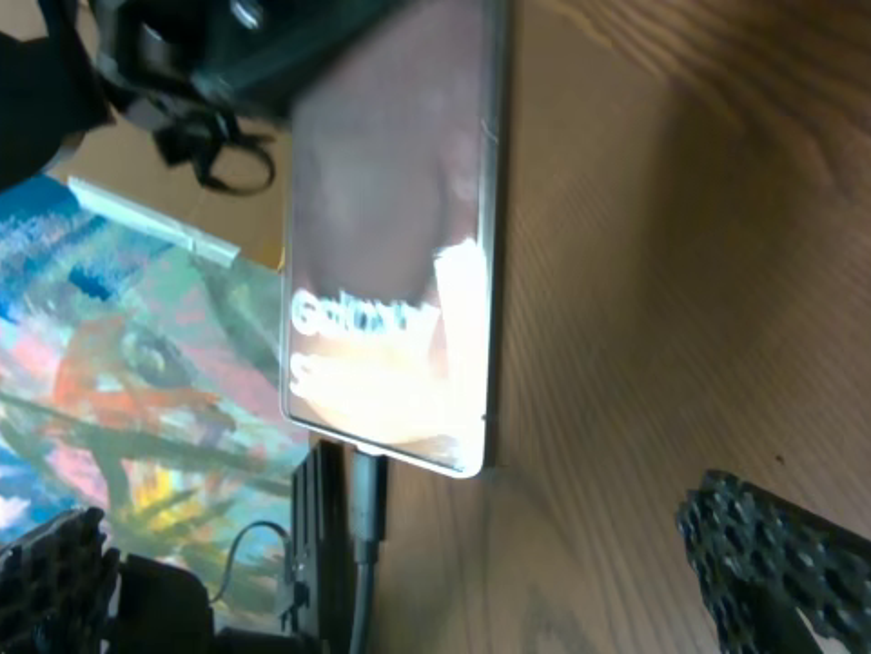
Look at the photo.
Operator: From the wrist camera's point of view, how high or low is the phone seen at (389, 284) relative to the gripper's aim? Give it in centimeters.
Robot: Up 2.2 cm
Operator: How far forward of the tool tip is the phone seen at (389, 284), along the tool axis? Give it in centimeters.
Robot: 6.0 cm
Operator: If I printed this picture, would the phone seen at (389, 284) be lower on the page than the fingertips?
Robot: No
